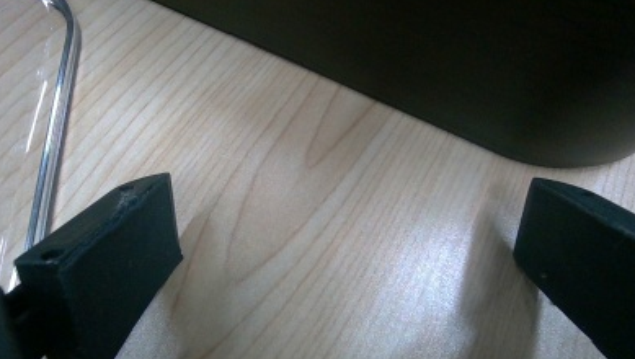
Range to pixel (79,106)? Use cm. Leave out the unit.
11.4

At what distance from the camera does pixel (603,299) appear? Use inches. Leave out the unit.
2.6

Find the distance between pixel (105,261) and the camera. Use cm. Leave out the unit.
6.0

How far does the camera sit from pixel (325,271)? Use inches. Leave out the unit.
3.7

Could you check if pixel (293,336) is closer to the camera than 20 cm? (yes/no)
yes

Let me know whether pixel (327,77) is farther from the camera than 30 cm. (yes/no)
no

